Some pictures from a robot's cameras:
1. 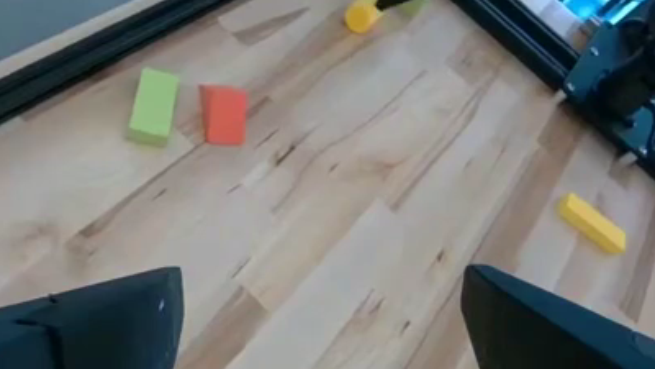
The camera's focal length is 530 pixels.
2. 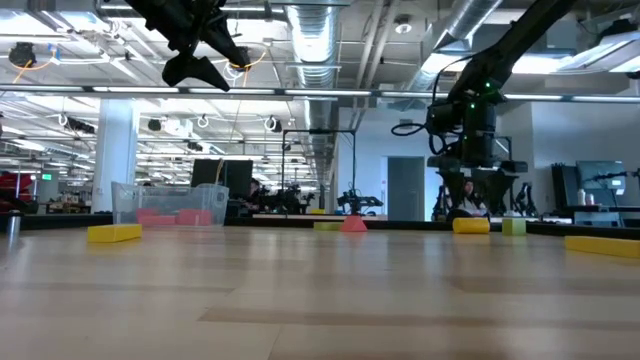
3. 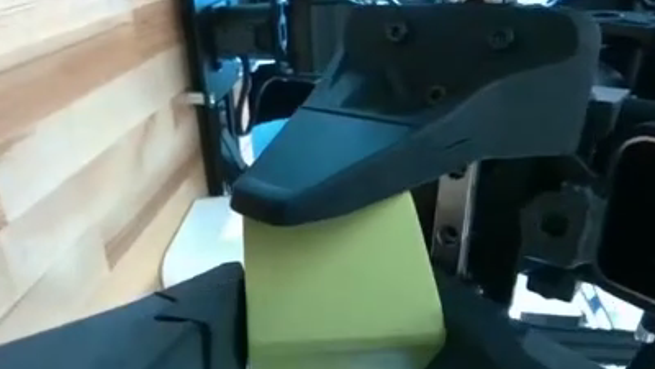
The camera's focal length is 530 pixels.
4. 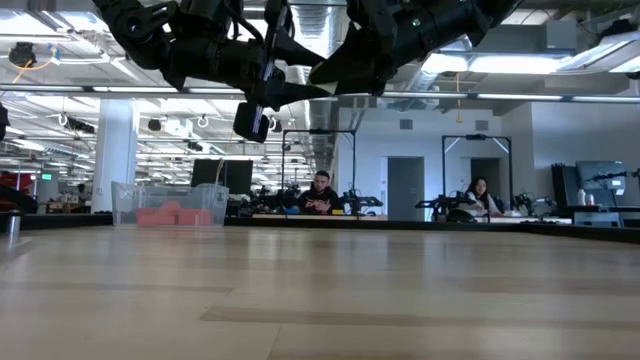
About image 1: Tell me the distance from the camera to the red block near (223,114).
The photo places the red block near (223,114) at a depth of 0.420m.
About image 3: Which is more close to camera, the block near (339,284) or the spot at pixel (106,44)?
Of the block near (339,284) and the spot at pixel (106,44), the lower depth value goes to the block near (339,284).
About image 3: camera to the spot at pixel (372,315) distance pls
Looking through the camera, the spot at pixel (372,315) is about 0.086m away.
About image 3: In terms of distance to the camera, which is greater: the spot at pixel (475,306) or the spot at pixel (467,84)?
When the spot at pixel (475,306) and the spot at pixel (467,84) are compared by camera distance, the farther is the spot at pixel (467,84).
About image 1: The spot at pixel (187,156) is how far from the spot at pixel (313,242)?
The real-world distance between the spot at pixel (313,242) and the spot at pixel (187,156) is approximately 0.117m.
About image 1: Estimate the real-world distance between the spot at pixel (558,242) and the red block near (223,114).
The Euclidean distance from the spot at pixel (558,242) to the red block near (223,114) measures 0.344m.
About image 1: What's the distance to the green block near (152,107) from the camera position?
The camera is separated from the green block near (152,107) by 0.392m.
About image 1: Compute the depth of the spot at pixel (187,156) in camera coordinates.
The spot at pixel (187,156) lies at roughly 0.400m from the camera.
